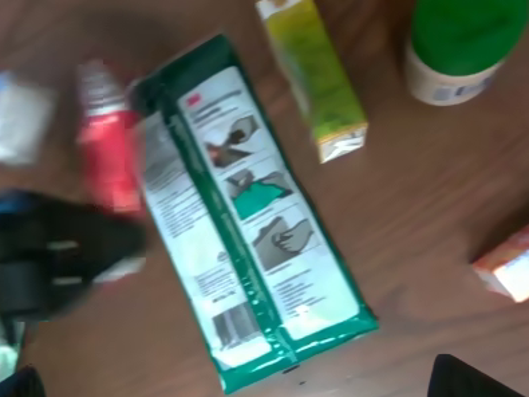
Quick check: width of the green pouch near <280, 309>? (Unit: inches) Roughly 5.1 in.
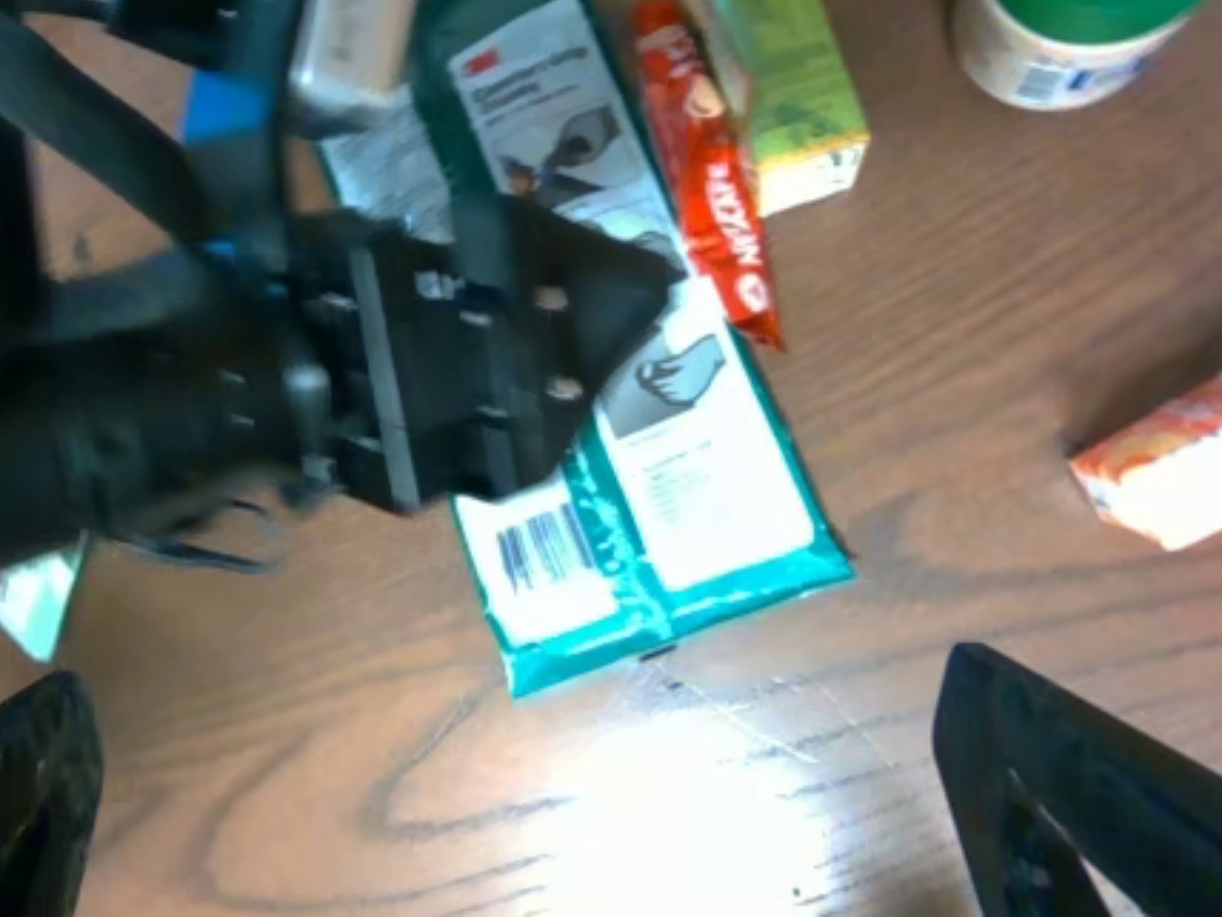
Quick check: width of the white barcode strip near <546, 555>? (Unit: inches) Roughly 1.3 in.
